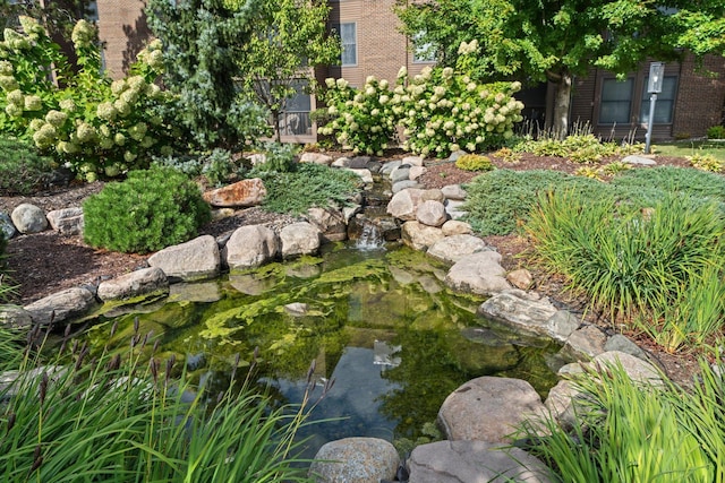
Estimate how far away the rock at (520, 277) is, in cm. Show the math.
Endpoints: (506, 278), (533, 278)
Real span ≈ 33.4 cm
Apparent span = 533 − 506 = 27 px
Focal length ≈ 480 px
Distance = focal length × real span ÷ apparent span = 480 × 33.4 ÷ 27 = 593.8 cm
